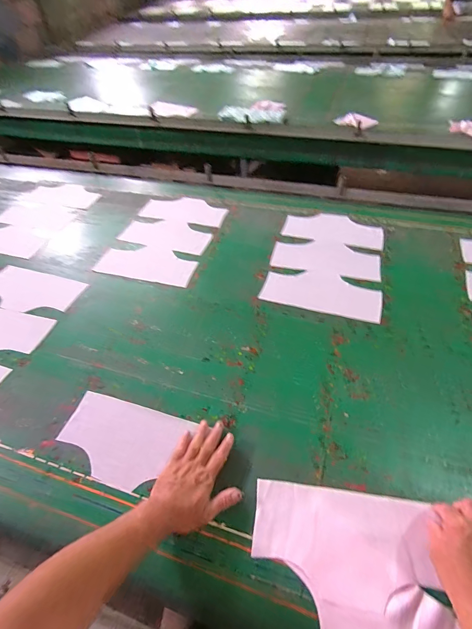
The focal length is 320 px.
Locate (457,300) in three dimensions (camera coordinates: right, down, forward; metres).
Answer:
(0.585, -0.038, 0.858)

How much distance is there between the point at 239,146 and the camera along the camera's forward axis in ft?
6.236

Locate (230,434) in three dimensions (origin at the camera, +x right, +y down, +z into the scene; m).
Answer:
(-0.011, 0.234, 0.633)

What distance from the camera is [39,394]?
740mm

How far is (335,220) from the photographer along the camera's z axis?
1.104 metres

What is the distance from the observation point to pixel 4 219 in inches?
52.67

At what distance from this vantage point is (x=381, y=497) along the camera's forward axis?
55.5 centimetres

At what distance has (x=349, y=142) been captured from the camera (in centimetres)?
169.5

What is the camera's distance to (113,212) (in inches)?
49.65

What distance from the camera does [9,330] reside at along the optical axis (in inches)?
40.91

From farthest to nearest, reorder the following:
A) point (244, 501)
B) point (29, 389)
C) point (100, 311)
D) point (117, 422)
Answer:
1. point (100, 311)
2. point (29, 389)
3. point (117, 422)
4. point (244, 501)

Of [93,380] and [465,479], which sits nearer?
[465,479]

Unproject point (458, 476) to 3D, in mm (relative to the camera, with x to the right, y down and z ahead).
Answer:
(397, 290, 579)

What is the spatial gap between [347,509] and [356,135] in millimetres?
1681

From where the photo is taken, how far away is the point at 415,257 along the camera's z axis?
1002 mm

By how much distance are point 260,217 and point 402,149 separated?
1126 millimetres

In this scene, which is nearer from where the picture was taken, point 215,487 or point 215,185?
point 215,487

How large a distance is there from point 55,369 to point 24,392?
0.264 ft

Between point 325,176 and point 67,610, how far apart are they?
202.0 cm

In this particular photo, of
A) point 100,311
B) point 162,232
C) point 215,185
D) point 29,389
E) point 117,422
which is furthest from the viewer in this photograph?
point 215,185

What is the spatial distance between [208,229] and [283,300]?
0.436 metres

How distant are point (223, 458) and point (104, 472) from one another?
9.15 inches
